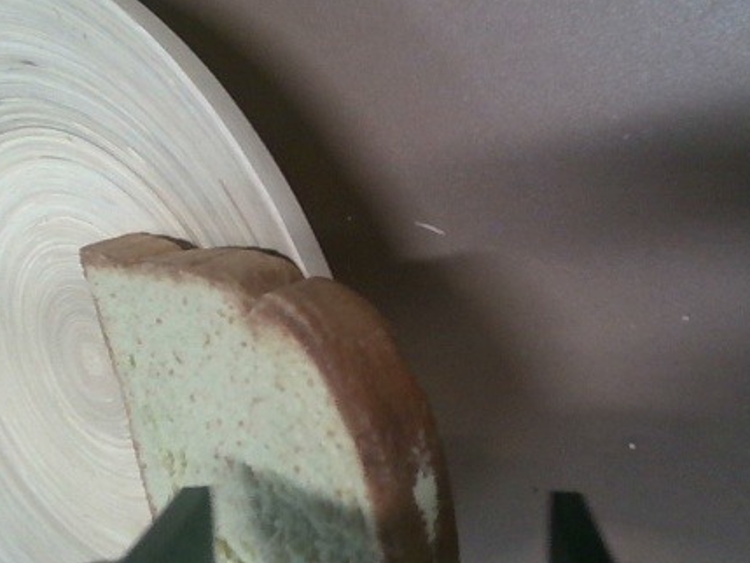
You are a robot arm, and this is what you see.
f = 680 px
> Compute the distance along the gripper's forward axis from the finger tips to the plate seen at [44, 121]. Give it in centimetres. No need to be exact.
8
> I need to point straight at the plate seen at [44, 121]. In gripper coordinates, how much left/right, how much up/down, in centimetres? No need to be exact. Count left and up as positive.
+12, +10
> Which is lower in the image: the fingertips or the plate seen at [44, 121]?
the fingertips
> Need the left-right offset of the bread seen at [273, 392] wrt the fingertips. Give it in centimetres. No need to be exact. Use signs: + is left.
+2
